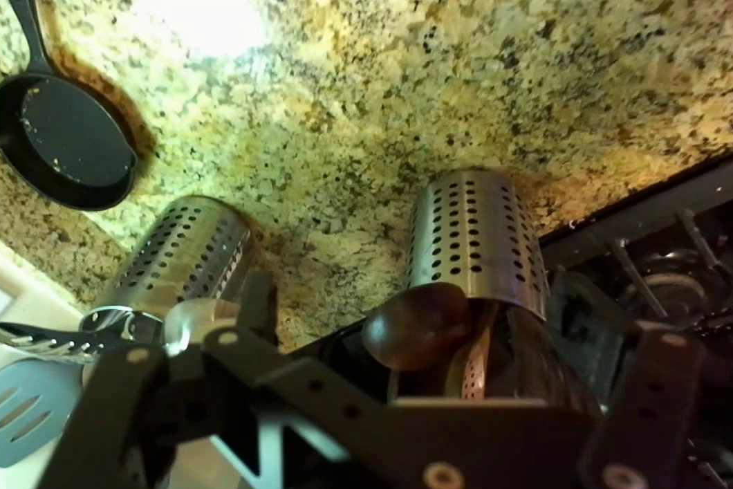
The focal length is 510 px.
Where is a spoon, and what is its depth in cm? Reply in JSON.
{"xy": [415, 327], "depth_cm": 33.7}
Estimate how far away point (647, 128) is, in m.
0.438
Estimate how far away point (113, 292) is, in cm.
47.6
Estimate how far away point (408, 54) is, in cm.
43.7
